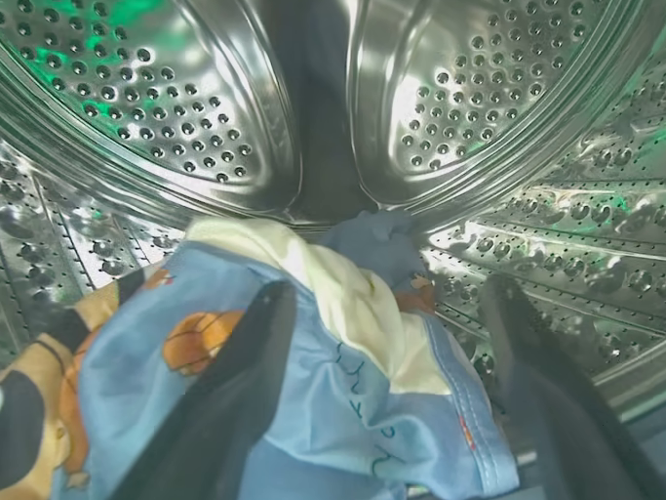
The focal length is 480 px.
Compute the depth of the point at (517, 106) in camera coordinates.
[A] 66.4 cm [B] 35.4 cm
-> B
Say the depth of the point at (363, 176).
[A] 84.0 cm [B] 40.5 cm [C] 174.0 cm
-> B
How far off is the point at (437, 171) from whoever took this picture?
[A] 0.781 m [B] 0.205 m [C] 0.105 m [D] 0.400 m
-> D
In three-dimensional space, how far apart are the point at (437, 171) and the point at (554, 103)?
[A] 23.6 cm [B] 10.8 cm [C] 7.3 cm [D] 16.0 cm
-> B
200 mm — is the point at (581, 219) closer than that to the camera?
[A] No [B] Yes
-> A
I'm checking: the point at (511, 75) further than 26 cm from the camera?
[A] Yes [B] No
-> A
